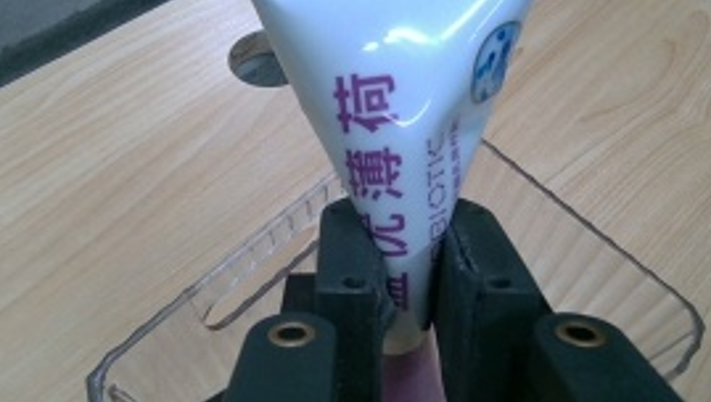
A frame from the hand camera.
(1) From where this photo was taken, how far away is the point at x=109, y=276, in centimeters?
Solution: Somewhere near 25.0 cm.
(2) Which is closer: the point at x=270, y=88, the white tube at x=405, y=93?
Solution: The white tube at x=405, y=93 is the nearer one.
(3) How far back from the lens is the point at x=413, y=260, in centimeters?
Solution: 9.2 cm.
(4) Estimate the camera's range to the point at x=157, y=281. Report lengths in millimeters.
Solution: Close to 249 mm.
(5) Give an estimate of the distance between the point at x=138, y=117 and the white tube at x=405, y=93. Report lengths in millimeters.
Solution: About 256 mm apart.
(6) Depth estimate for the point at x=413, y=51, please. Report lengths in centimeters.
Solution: 7.7 cm, roughly.
